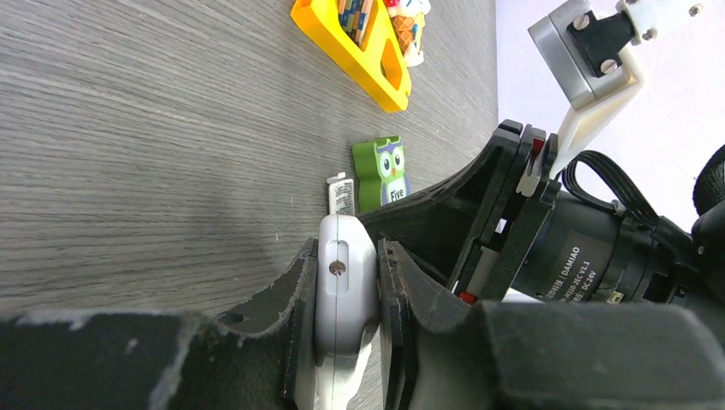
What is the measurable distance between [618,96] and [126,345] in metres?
0.167

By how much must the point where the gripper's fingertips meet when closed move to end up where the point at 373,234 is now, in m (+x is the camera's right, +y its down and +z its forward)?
(0.009, -0.002, 0.064)

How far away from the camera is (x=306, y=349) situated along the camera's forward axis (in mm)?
89

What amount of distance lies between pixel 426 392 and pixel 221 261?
0.126 meters

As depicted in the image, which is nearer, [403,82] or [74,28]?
[74,28]

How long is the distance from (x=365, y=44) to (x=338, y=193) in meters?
0.105

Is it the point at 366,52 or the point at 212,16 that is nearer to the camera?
the point at 212,16

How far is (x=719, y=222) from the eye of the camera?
0.465 feet

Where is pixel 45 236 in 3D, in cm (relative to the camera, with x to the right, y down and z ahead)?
(-9.6, 0.9, 11.0)

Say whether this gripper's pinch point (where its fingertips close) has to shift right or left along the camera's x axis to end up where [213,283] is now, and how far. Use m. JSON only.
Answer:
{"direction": "left", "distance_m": 0.062}

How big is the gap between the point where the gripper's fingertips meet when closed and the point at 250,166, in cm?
7.1

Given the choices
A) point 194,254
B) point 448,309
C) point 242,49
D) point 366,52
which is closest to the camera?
point 448,309

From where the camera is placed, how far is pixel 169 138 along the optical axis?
5.71 inches

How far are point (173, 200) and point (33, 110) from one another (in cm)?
5.1

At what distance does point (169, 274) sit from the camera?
143mm

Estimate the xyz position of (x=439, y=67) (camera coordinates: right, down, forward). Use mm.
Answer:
(92, -166, 438)

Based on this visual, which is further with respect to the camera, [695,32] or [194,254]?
[695,32]

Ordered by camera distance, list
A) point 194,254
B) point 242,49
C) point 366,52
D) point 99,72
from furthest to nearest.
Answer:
1. point 366,52
2. point 242,49
3. point 194,254
4. point 99,72

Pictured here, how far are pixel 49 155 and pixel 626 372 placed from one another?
14.6 cm

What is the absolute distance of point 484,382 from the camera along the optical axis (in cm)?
4.0

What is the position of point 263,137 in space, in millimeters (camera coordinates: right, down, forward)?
(-51, -35, 189)

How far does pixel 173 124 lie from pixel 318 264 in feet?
0.282

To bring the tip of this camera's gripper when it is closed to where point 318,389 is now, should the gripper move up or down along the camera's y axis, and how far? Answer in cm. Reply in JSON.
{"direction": "down", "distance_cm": 4.1}

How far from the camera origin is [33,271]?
108mm

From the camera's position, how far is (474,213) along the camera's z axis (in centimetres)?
17.9

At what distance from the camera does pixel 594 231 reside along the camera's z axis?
6.43 inches

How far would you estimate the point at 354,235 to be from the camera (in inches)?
4.72
